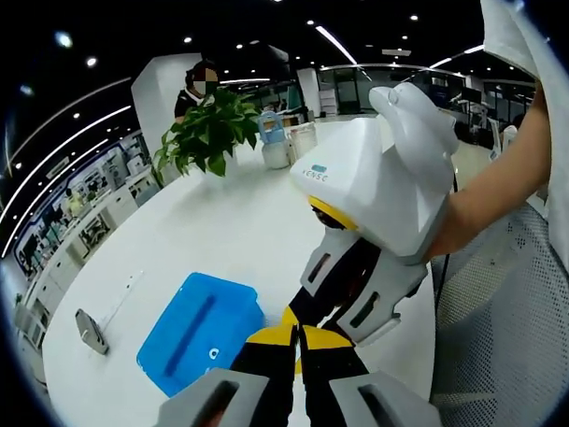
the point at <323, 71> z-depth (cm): 475.2
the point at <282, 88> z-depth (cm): 472.3
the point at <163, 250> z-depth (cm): 43.5
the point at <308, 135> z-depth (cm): 59.3
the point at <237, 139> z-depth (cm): 57.4
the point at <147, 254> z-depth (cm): 44.2
